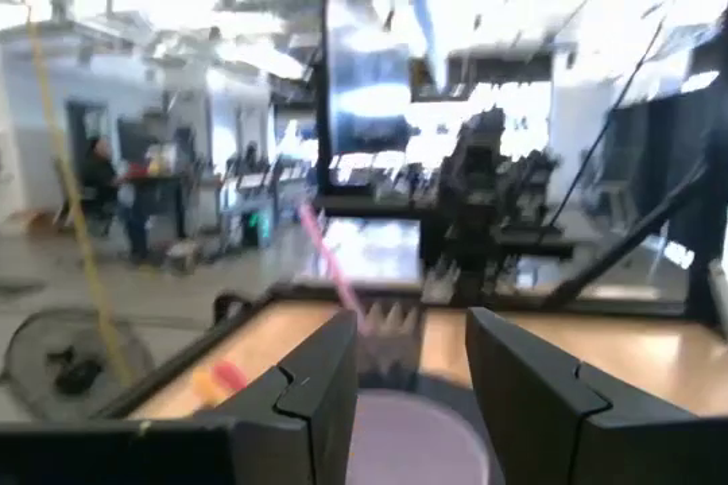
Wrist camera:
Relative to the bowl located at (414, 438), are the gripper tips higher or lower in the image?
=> Higher
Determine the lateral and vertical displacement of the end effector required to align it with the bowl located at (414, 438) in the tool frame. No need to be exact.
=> Right 2 cm / down 19 cm
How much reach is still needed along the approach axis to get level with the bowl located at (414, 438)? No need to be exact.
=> 16 cm
